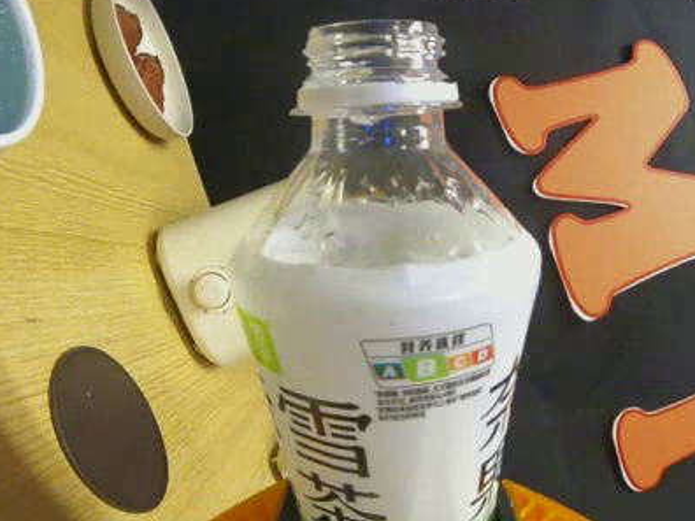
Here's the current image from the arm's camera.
What depth does the camera see the surface at 606,213 at? (in cm) Digits only.
62.4
Give the range difference of the surface at 462,35 relative to the surface at 323,446. (in cm) Digits only.
54.3
Which lies at a shorter distance from the camera: the surface at 367,388 or the surface at 255,128?
surface at 367,388
Using depth, how far is the surface at 255,128 from the surface at 462,35? (in cm) Digits only.
28.1
Guess how far the surface at 622,518 is from the lens. (in cm) Digits only.
61.4
I'd like the distance from the camera to the surface at 688,381. (in cm) Digits only.
61.7
How distant is the surface at 367,388 from the surface at 622,518? (in cm) Digits only.
72.8
